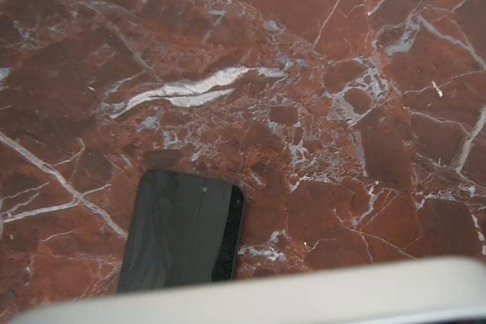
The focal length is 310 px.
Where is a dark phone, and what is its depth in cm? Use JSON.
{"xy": [185, 229], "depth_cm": 19.8}
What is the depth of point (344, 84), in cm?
21.9
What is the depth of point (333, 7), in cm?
22.3
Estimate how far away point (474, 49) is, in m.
0.225
